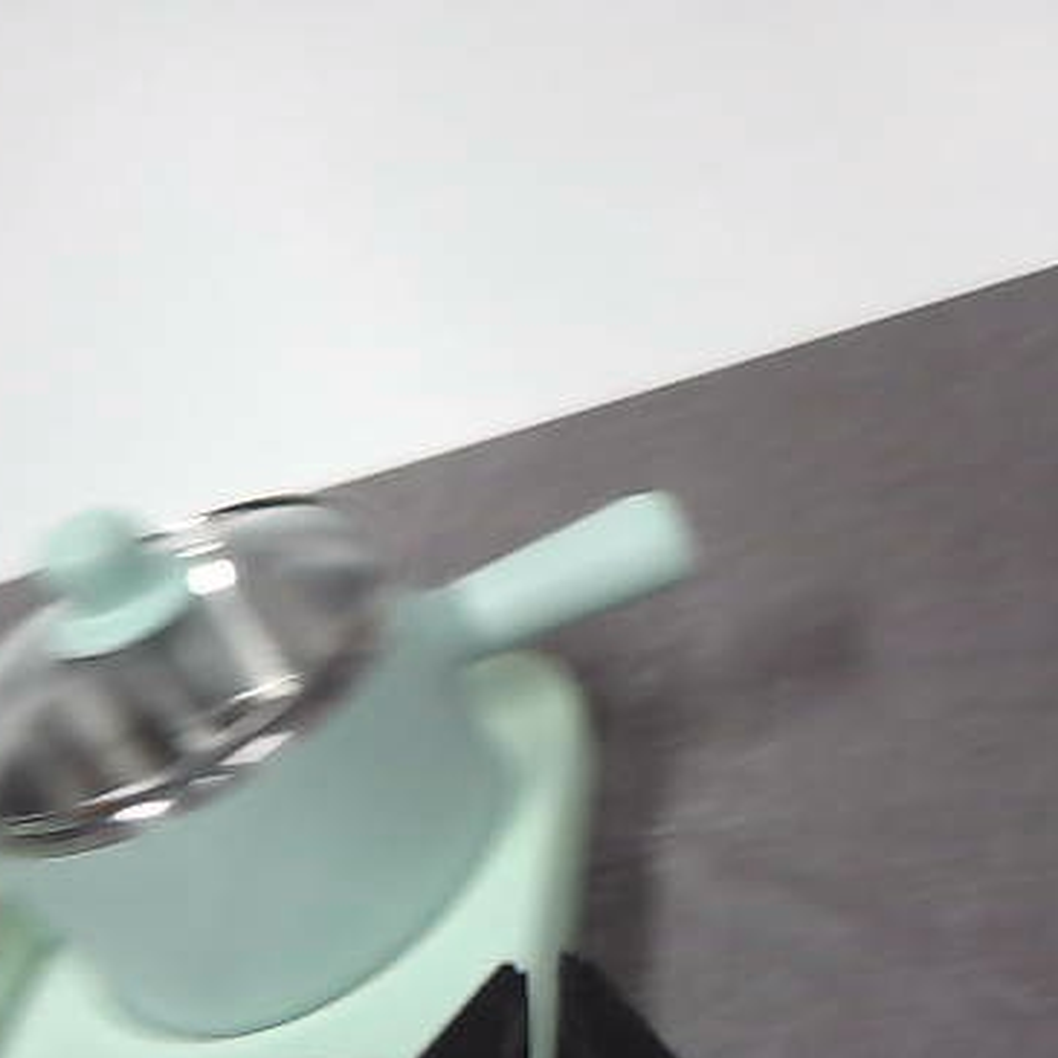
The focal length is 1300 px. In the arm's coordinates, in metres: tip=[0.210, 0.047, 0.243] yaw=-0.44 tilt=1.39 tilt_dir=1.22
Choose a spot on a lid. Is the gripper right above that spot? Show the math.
Lid: pixel (195, 644)
Spot straight below the gripper: below the image
Gap right in the image: about -0.141 m
Gap up in the image: about 0.253 m
Image right, in the arm's axes = (cos(yaw), sin(yaw)) = (cos(-0.44), sin(-0.44)) = (0.905, -0.426)
Image up, in the arm's axes = (-sin(yaw), cos(yaw)) = (0.426, 0.905)
Move = gap right * image right + gap up * image up = -0.141 * (0.905, -0.426) + 0.253 * (0.426, 0.905) = (-0.020, 0.289) m
Target = tip + move = (0.210, 0.047) + (-0.020, 0.289) = (0.190, 0.336) m
Distance to move = sqrt((-0.020)^2 + 0.289^2) = 0.290 m
Lined up (within 0.02 m)? 0.290 >= 0.02, so no
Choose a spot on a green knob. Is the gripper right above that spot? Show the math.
Green knob: pixel (117, 586)
Spot straight below the gripper: below the image
Gap right in the image: about -0.145 m
Gap up in the image: about 0.242 m
Image right, in the arm's axes = (cos(yaw), sin(yaw)) = (cos(-0.44), sin(-0.44)) = (0.905, -0.426)
Image up, in the arm's axes = (-sin(yaw), cos(yaw)) = (0.426, 0.905)
Move = gap right * image right + gap up * image up = -0.145 * (0.905, -0.426) + 0.242 * (0.426, 0.905) = (-0.028, 0.281) m
Target = tip + move = (0.210, 0.047) + (-0.028, 0.281) = (0.182, 0.328) m
Distance to move = sqrt((-0.028)^2 + 0.281^2) = 0.282 m
Lined up (within 0.02 m)? 0.282 >= 0.02, so no
